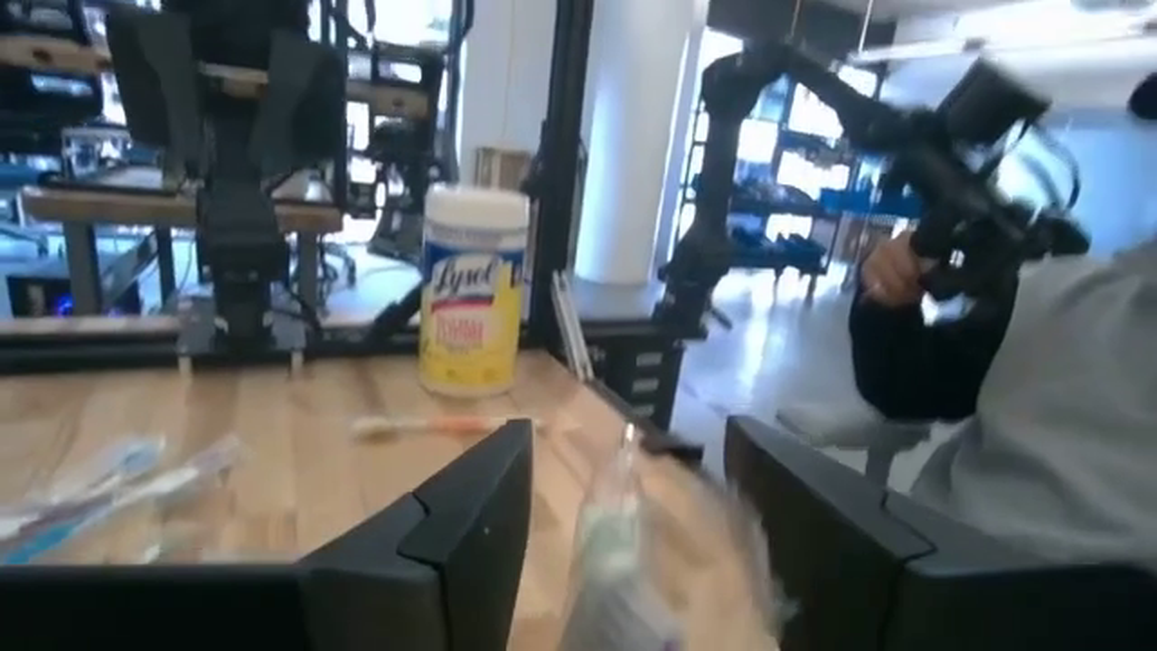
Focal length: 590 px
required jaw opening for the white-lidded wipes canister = 10 centimetres
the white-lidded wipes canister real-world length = 21 centimetres
